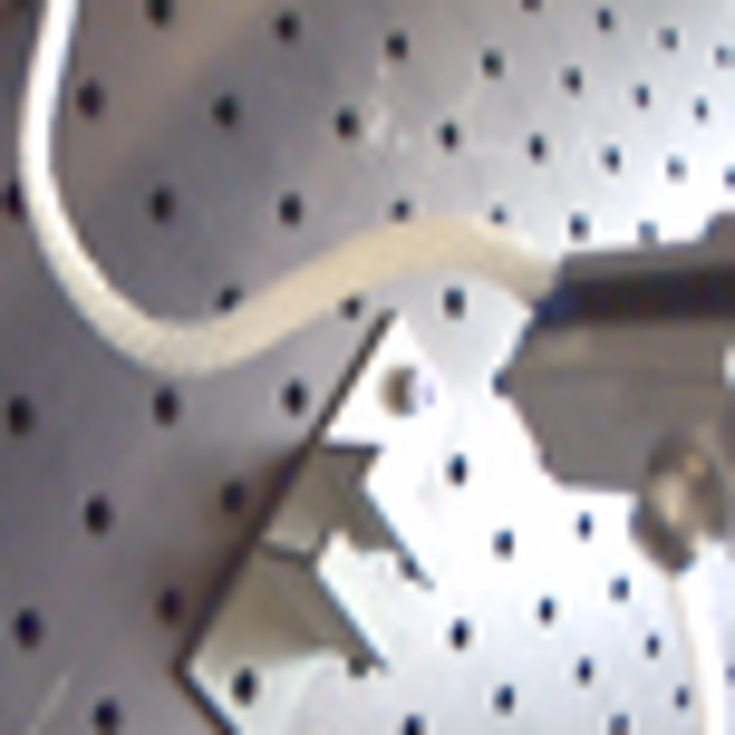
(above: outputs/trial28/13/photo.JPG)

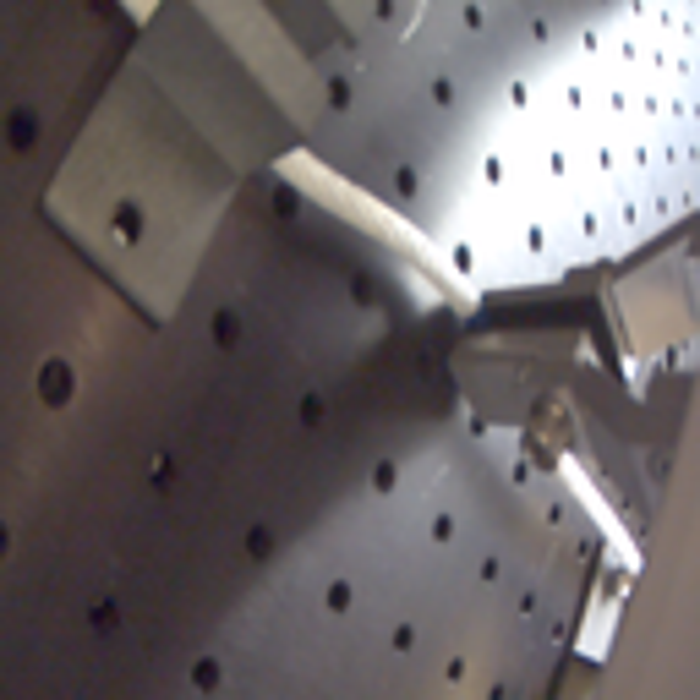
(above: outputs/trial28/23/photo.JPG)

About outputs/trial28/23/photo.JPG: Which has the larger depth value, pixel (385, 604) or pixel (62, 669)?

Pixel (385, 604).

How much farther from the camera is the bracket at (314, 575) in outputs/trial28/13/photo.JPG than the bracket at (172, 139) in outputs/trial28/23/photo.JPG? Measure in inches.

4.2 in.

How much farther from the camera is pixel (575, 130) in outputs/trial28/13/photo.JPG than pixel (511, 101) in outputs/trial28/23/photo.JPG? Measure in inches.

4.8 in.

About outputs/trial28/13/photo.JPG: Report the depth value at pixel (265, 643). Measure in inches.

9.5 in.

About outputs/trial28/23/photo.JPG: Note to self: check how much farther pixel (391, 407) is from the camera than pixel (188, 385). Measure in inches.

1.4 in.

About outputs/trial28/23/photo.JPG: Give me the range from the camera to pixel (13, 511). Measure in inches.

4.1 in.

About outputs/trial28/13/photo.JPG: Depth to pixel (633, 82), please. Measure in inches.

12.9 in.

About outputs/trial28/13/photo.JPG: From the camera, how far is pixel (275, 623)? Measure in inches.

9.5 in.

